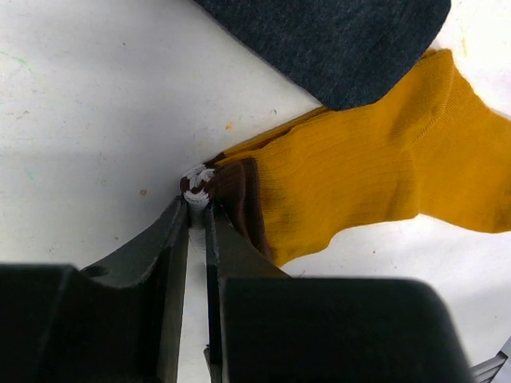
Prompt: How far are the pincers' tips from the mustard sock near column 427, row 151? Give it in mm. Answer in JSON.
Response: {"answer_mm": 148}

